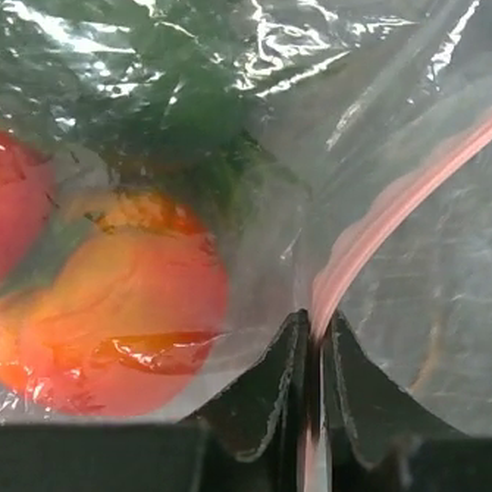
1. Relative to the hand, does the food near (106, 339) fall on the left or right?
Left for the food near (106, 339).
